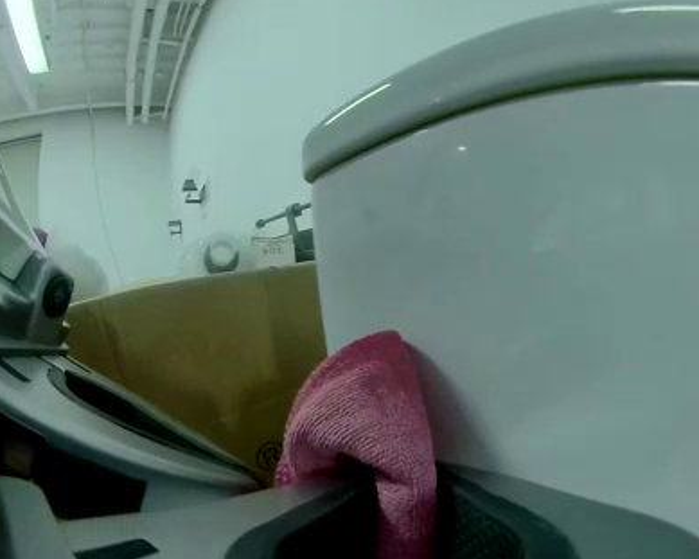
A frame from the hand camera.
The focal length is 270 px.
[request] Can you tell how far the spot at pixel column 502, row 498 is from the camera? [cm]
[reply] About 5.1 cm
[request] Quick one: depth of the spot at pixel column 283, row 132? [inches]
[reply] About 25.4 in
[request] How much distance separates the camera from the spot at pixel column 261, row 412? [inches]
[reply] About 9.8 in
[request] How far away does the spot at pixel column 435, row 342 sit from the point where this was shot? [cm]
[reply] About 9.5 cm
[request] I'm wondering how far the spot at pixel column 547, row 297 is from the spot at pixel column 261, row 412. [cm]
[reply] About 26.8 cm
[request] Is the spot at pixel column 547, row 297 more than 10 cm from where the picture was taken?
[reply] No
